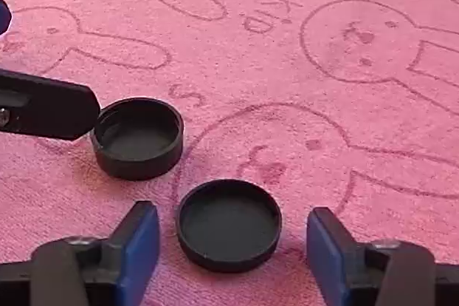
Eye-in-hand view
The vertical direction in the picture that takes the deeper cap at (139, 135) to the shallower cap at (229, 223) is down.
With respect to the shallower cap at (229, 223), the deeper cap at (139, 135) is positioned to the left in the frame.
